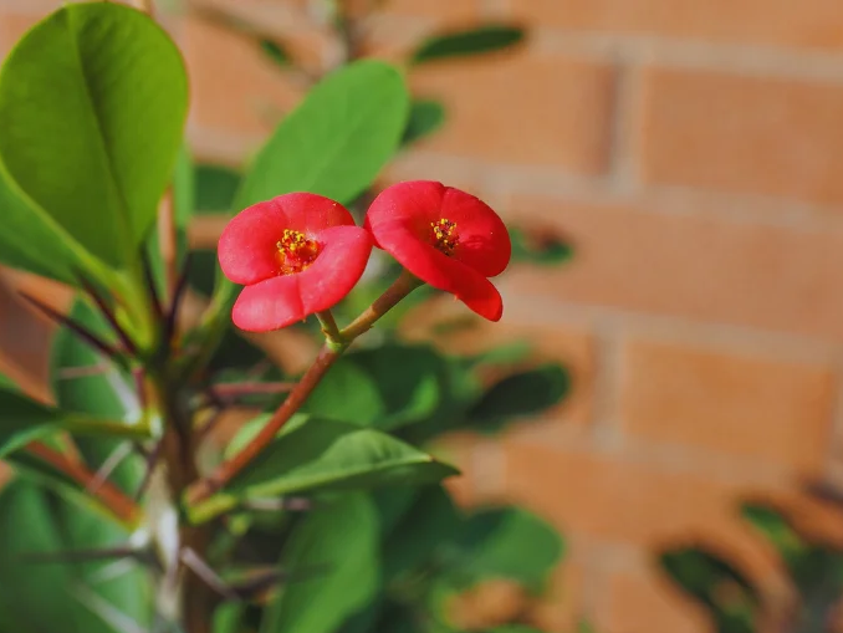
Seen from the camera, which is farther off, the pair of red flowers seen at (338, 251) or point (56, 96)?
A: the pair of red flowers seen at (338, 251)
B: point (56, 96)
B
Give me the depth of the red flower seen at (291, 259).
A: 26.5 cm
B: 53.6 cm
A
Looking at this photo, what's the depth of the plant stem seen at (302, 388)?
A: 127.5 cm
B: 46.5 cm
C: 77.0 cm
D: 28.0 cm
D
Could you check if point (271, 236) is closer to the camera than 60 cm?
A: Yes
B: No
A
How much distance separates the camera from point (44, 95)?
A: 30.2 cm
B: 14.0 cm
A
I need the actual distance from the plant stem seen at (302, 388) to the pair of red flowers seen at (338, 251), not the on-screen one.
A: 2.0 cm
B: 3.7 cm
B
